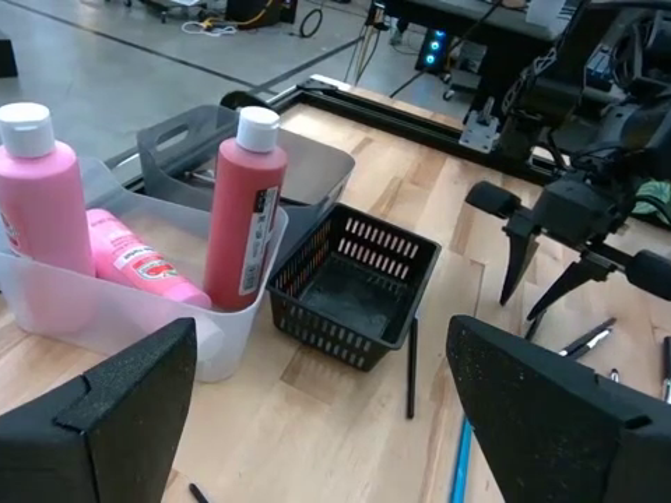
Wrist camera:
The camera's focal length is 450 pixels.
Prompt: Suppose the white cap at (24,118) and the pink bottle at (252,161) switched positions. On which side of the pink bottle at (252,161) would the white cap at (24,118) then be, right or left?
Response: Right.

Prompt: Would moving the gripper leftward in the image take it from the white cap at (24,118) toward the pink bottle at (252,161)?
Response: No.

